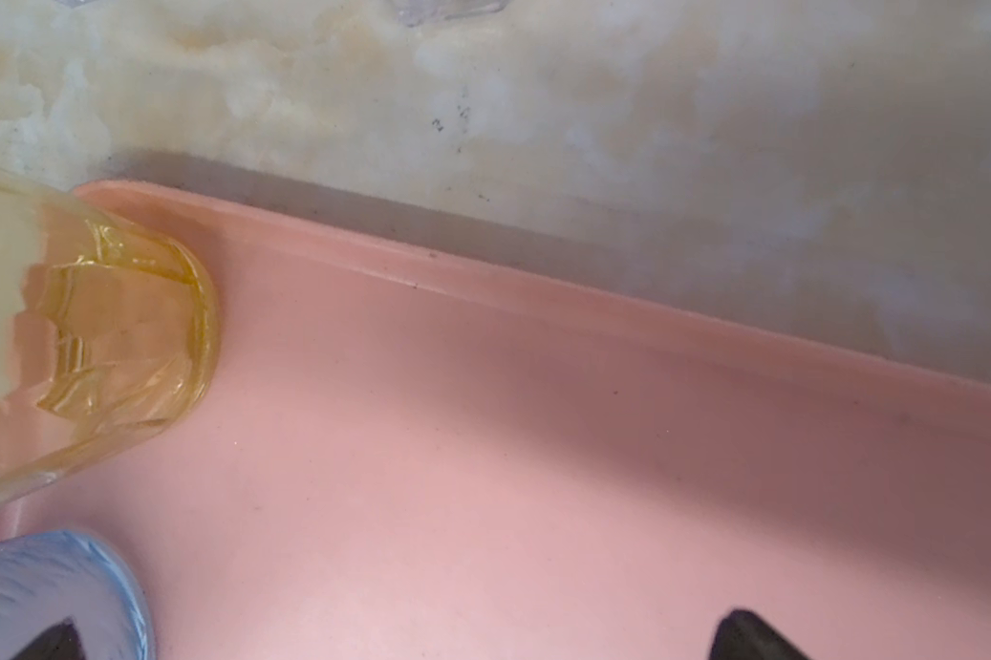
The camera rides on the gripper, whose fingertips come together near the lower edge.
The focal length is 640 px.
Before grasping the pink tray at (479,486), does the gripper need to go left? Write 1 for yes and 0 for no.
0
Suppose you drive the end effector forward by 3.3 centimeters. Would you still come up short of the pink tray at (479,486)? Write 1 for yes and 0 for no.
1
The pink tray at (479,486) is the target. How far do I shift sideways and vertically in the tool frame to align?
right: 2.2 centimeters; down: 2.9 centimeters
